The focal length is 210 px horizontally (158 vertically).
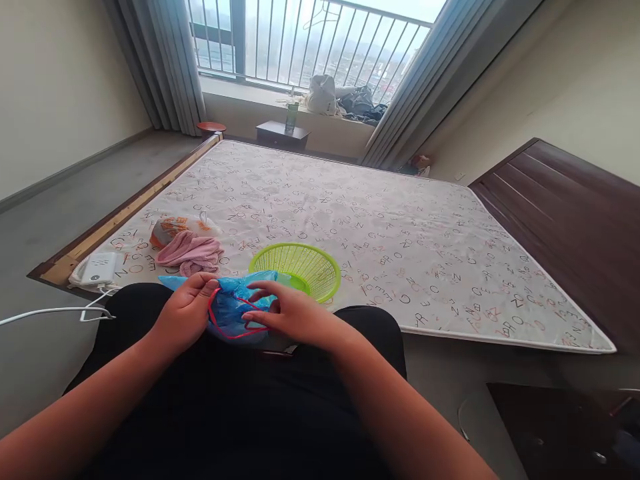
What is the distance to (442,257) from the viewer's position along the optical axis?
1151mm

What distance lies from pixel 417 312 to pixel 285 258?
1.886ft

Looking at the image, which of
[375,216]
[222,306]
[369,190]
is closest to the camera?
[222,306]

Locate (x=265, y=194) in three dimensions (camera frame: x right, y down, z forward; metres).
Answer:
(-0.300, -0.332, 1.112)

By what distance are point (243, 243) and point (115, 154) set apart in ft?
5.90

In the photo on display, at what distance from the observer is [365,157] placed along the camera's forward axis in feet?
7.85

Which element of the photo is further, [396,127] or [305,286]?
[396,127]

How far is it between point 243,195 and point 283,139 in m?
1.16

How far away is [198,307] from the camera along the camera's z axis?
24.4cm

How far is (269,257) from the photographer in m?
0.61

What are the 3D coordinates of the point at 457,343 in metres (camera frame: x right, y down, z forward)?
(0.657, 0.660, 1.080)

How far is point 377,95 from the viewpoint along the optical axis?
233.1 centimetres

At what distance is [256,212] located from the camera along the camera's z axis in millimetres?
990

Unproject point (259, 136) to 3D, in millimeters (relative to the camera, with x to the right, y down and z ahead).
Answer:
(-516, -1173, 1722)

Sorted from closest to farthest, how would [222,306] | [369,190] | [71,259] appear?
[222,306] → [71,259] → [369,190]

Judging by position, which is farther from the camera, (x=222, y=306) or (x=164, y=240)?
(x=164, y=240)

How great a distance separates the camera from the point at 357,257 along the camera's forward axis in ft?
3.16

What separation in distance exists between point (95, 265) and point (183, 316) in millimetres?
658

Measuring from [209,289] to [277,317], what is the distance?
105 millimetres

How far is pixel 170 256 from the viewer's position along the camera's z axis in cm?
66.4

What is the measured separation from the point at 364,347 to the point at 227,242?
0.72m

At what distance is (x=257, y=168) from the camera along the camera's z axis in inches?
49.88
